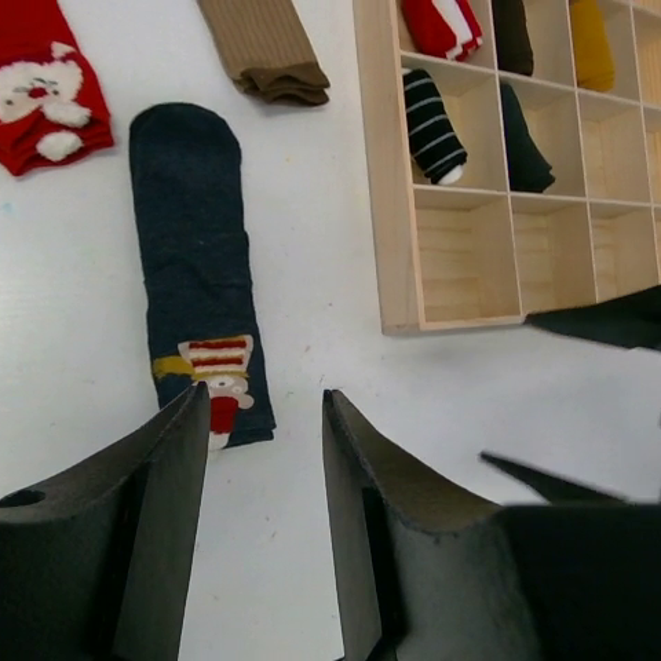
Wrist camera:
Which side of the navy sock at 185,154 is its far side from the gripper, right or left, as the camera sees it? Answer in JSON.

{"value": "left"}

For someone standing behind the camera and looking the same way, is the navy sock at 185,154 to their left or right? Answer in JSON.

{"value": "left"}

